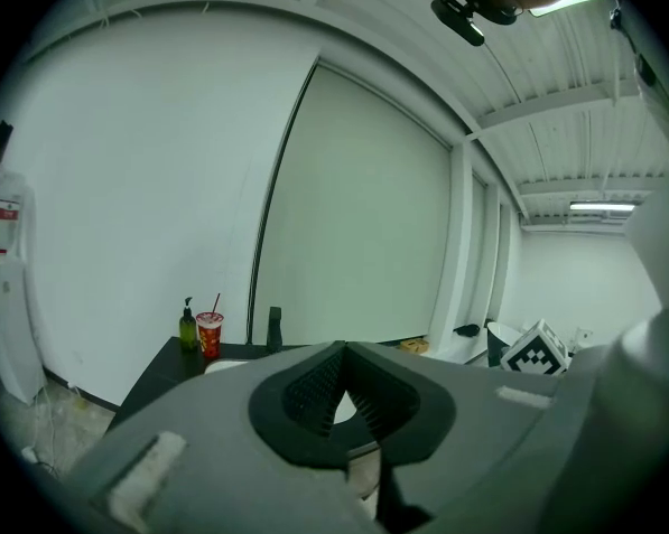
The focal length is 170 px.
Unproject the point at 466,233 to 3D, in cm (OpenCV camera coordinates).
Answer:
(122.4, -30.6, 130.0)

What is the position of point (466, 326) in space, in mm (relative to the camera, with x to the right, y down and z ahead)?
(1666, 772, 1748)

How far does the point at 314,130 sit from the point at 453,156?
146.2cm

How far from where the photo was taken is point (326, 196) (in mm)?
897

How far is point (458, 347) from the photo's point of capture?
58.00 inches

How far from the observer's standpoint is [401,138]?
105.8cm

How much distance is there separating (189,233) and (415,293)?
1.459 metres

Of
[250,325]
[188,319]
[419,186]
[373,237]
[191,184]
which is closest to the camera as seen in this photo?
[188,319]

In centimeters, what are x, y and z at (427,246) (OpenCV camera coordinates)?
(76.5, -16.4, 127.4)

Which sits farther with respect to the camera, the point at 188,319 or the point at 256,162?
the point at 256,162

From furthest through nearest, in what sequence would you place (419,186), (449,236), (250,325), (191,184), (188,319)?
(449,236)
(419,186)
(250,325)
(191,184)
(188,319)

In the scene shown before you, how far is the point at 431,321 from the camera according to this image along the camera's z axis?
4.595ft

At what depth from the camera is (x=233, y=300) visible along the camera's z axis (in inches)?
25.17

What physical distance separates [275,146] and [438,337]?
71.91 inches

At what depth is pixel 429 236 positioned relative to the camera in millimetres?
1273

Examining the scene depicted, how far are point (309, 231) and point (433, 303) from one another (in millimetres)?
1271

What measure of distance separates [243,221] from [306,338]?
0.720 metres

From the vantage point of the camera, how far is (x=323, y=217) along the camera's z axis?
90.5cm

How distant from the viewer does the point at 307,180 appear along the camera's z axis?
2.770 feet

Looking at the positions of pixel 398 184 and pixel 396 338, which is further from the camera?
pixel 396 338

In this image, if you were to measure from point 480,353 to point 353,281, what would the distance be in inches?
98.64

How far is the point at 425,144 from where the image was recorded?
1166 mm

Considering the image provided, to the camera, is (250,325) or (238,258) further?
(250,325)
